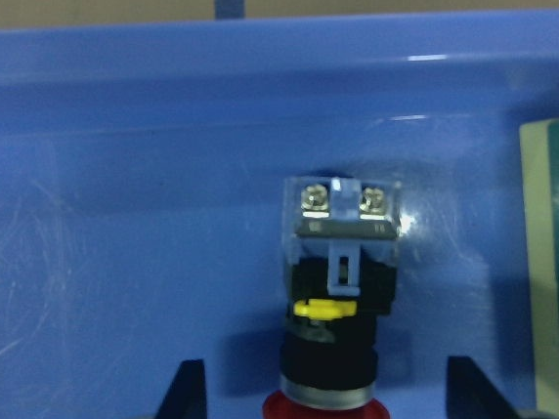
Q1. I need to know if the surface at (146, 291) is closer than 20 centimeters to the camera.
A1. Yes.

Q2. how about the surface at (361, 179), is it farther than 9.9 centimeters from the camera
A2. Yes.

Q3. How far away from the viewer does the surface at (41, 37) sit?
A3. 11.9 centimeters.

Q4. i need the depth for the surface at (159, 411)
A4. 11.6 centimeters.

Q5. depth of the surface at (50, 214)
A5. 14.9 centimeters.

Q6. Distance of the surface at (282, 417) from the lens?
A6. 13.4 centimeters.

